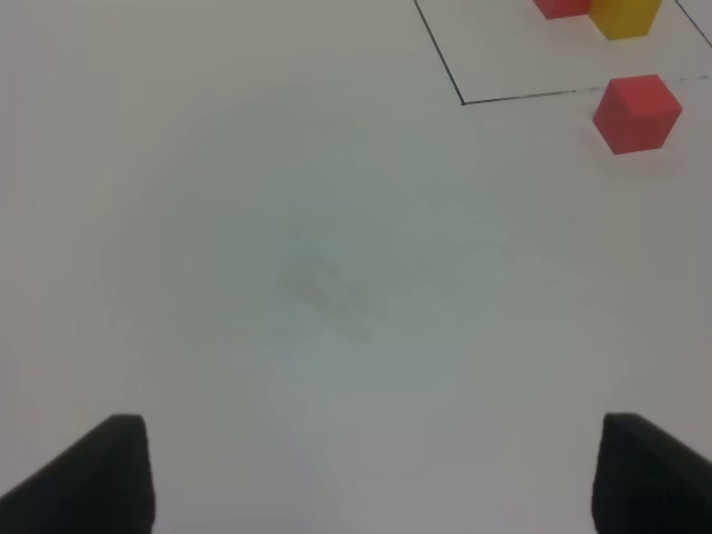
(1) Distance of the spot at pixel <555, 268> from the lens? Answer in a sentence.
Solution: The camera sees the spot at pixel <555, 268> at a depth of 39.9 cm.
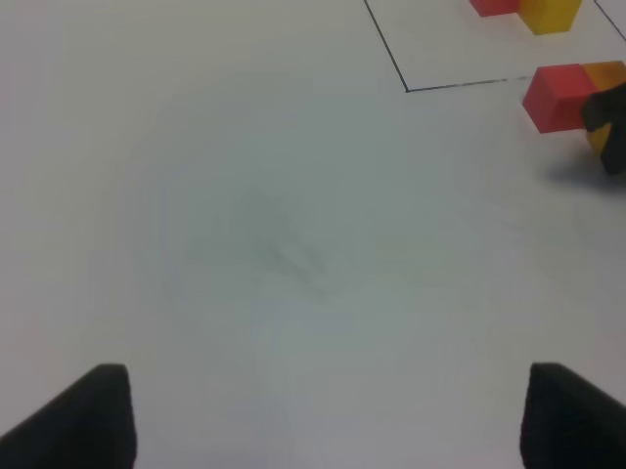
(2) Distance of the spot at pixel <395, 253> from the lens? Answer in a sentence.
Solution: The camera sees the spot at pixel <395, 253> at a depth of 37.7 cm.
